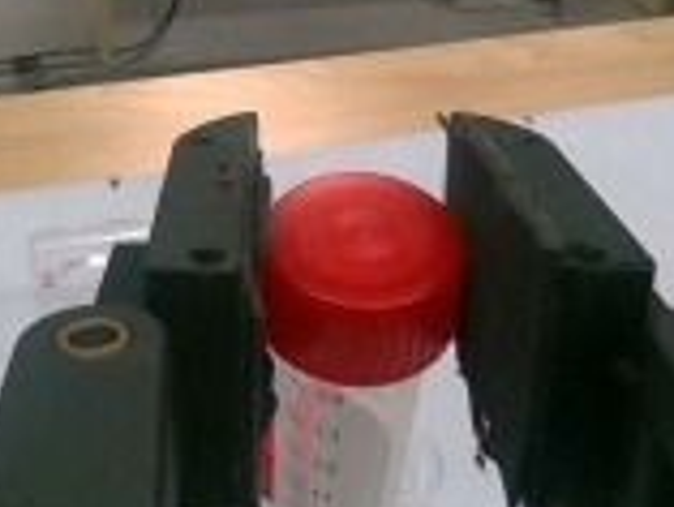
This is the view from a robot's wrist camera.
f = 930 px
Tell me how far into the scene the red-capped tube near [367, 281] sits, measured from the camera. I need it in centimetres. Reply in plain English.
From where the picture was taken, the red-capped tube near [367, 281] is about 9.6 cm away.
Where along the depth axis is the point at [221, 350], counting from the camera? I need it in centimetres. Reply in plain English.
The camera sees the point at [221, 350] at a depth of 8.0 cm.
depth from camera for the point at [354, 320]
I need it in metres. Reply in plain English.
The z-distance from the camera to the point at [354, 320] is 0.095 m.
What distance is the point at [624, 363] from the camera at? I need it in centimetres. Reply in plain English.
From where the picture was taken, the point at [624, 363] is about 8.1 cm away.
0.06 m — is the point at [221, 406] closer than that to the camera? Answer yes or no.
No
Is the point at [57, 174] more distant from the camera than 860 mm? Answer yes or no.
No
